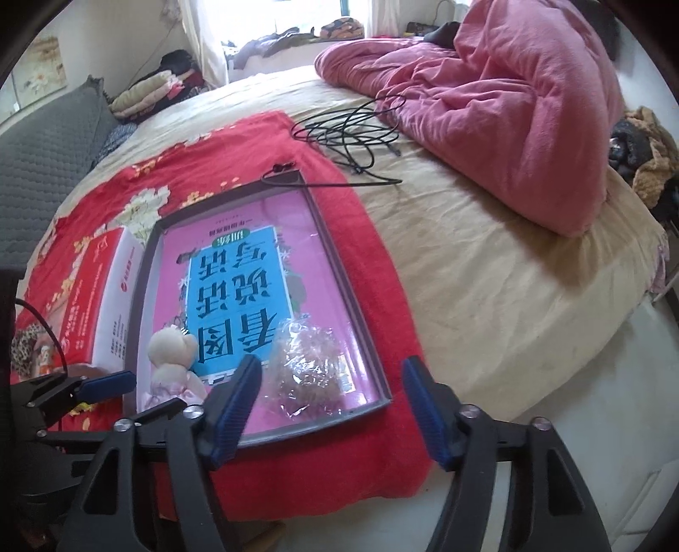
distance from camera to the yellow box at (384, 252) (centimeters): Not found
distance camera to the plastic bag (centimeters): 17
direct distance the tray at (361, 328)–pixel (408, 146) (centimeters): 38
